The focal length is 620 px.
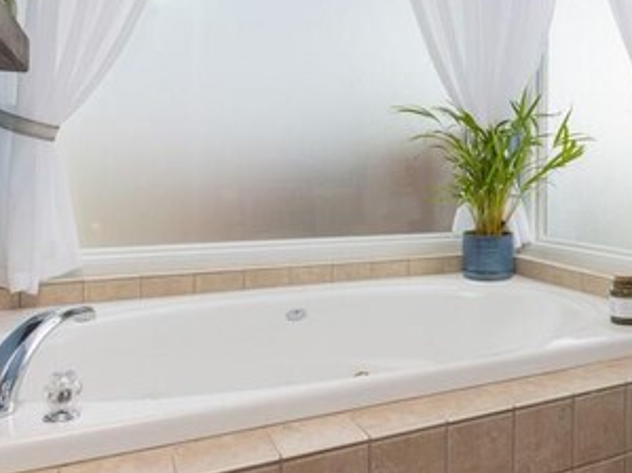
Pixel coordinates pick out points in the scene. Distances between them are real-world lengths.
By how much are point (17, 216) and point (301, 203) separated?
0.94 m

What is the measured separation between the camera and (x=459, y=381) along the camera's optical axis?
1482 mm

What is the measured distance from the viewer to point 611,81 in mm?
2158

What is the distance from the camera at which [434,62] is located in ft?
8.23

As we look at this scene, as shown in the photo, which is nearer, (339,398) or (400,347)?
(339,398)

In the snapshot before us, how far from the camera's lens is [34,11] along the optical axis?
2021mm

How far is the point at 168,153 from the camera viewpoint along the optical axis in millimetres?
2415

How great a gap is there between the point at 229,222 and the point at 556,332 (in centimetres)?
128

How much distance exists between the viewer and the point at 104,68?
2.10 metres

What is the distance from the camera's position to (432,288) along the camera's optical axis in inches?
94.8

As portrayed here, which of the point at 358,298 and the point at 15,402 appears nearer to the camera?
the point at 15,402

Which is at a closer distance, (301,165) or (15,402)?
(15,402)

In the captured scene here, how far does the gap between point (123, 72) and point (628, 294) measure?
187 cm

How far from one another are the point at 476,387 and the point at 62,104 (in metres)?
1.50

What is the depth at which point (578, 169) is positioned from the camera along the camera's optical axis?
2.35m

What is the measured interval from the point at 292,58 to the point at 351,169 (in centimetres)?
51

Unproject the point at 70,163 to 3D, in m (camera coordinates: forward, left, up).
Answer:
(2.34, 0.80, 0.26)

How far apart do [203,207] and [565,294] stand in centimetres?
139

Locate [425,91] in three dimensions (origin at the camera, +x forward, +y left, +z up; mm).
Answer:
(2669, -490, 643)

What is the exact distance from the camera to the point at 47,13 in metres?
2.03

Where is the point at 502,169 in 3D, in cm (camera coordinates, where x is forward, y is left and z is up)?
(239, -75, 27)
